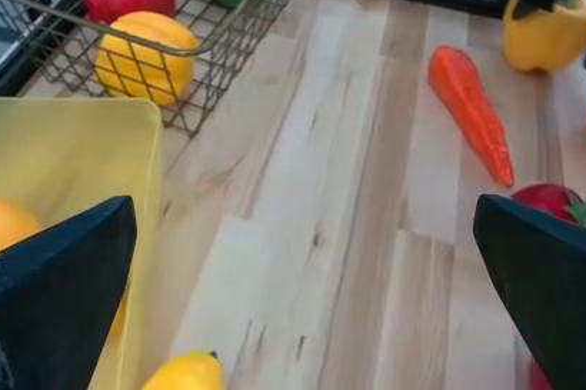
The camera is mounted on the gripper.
What does the long orange plastic carrot measure lengthwise? Answer: Around 12.3 cm
Identify whichever of the long orange plastic carrot and the yellow pepper at pixel (139, 70) lies farther from the camera. Answer: The long orange plastic carrot
